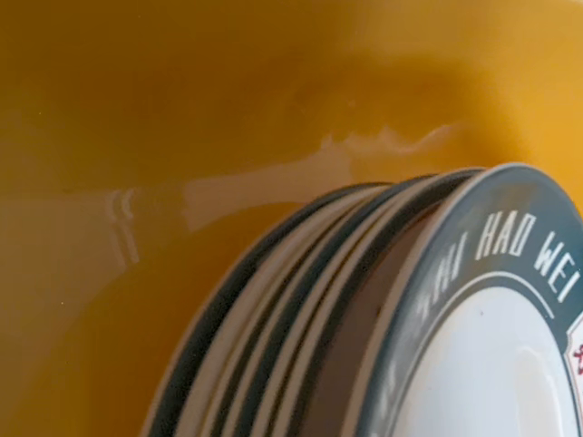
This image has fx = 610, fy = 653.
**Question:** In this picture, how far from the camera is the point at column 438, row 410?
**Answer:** Approx. 130 millimetres.

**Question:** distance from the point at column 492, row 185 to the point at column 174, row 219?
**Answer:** Approx. 69 millimetres.

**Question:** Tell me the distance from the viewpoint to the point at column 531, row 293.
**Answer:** Approx. 160 millimetres.

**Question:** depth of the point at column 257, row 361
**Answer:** Approx. 108 millimetres.

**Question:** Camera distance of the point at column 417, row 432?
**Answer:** Approx. 124 millimetres.

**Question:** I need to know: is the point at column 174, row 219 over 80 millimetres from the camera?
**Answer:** Yes.

